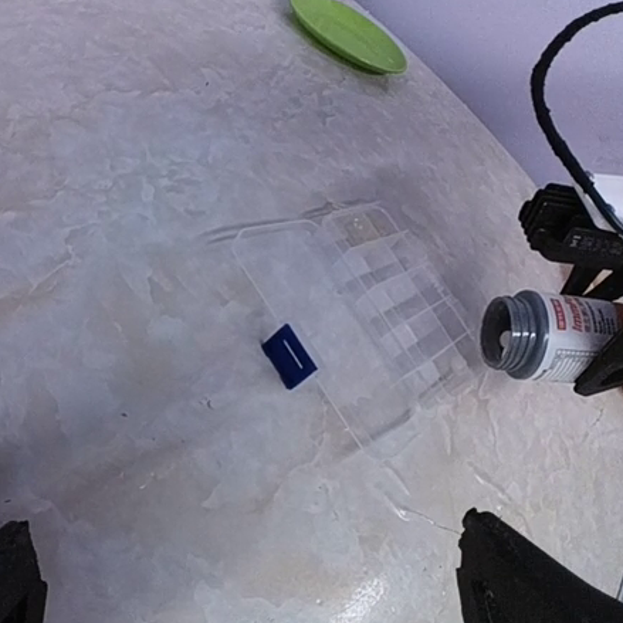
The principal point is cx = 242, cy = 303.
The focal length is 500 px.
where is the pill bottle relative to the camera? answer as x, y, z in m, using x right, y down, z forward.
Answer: 0.162, 0.019, 0.233
